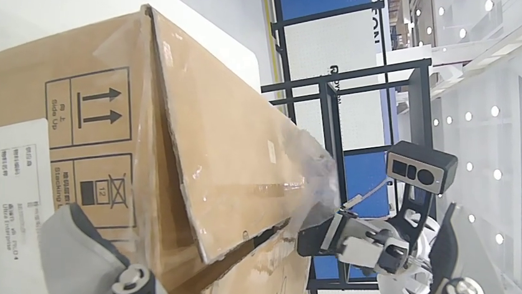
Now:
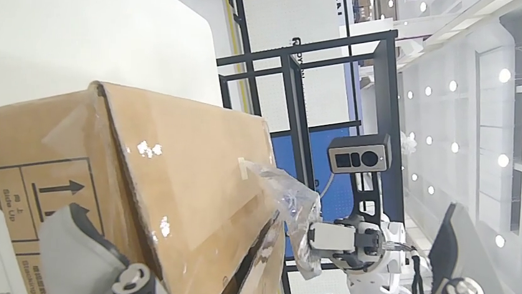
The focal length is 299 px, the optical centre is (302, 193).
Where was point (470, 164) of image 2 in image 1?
[514, 192]
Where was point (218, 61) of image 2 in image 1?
[262, 88]
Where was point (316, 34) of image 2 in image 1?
[353, 63]
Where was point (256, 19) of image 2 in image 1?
[296, 50]
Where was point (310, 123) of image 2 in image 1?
[345, 147]
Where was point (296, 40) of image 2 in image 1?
[334, 68]
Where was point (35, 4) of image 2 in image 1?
hidden
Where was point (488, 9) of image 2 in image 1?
out of view
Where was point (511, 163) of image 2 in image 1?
out of view
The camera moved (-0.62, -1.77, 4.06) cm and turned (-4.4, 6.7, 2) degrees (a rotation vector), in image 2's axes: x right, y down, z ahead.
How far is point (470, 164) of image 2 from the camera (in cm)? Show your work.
Match in image 1: (514, 192)
Lens distortion: too large to triangulate
Depth by eye ≈ 504.6 cm
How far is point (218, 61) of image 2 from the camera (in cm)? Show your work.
Match in image 1: (262, 88)
Lens distortion: small
Corrected for the turn = (262, 88) rotated by (4.4, -6.7, -2) degrees = (220, 61)
Disparity in x = 220 − 218 = 2 px, too small to triangulate
Depth by eye ≈ 99.1 cm
